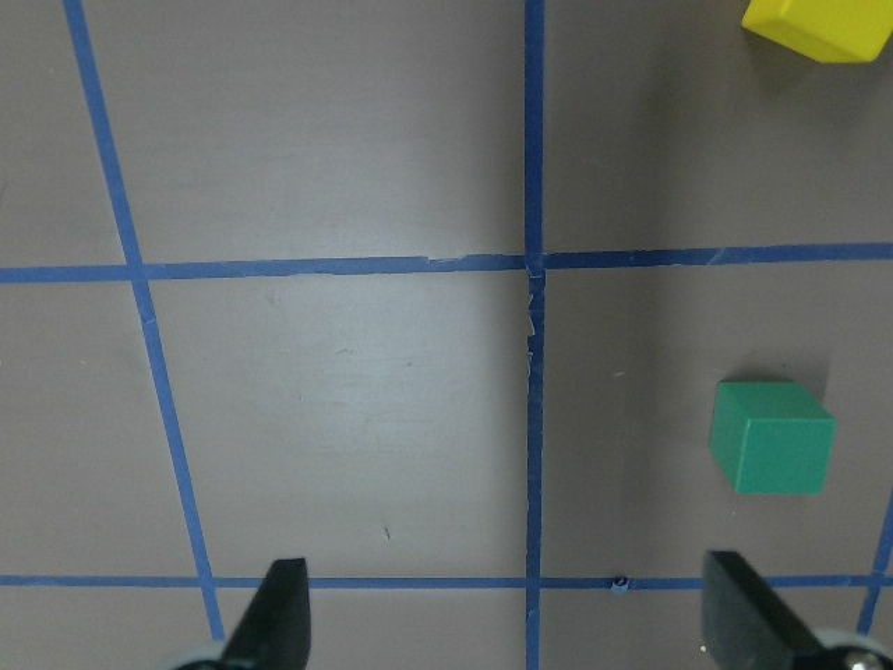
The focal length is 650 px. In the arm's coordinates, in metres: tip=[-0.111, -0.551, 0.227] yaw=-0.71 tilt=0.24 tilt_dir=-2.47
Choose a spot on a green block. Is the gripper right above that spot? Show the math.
Green block: pixel (773, 433)
Going straight down, the gripper lands at: (490, 296)
Offset right in the image ≈ 0.155 m
Offset up in the image ≈ -0.067 m
Image right, in the arm's axes = (cos(yaw), sin(yaw)) = (cos(-0.71), sin(-0.71)) = (0.758, -0.652)
Image up, in the arm's axes = (-sin(yaw), cos(yaw)) = (0.652, 0.758)
Move = offset right * image right + offset up * image up = 0.155 * (0.758, -0.652) + (-0.067) * (0.652, 0.758) = (0.074, -0.152) m
New position = tip + move = (-0.111, -0.551) + (0.074, -0.152) = (-0.037, -0.703) m
Distance to move = sqrt(0.074^2 + (-0.152)^2) = 0.169 m
Lined up (within 0.02 m)? 0.169 >= 0.02, so no
